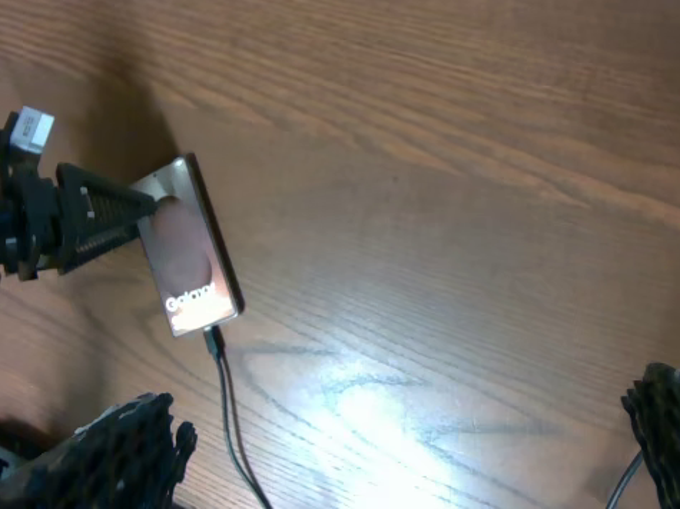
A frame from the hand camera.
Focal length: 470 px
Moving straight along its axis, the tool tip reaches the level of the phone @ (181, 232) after 13.2 inches.
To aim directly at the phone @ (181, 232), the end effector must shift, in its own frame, down.
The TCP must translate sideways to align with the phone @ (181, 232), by 7.7 inches to the left.
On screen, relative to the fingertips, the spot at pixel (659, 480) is lower.
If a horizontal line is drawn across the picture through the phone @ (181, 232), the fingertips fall below it.
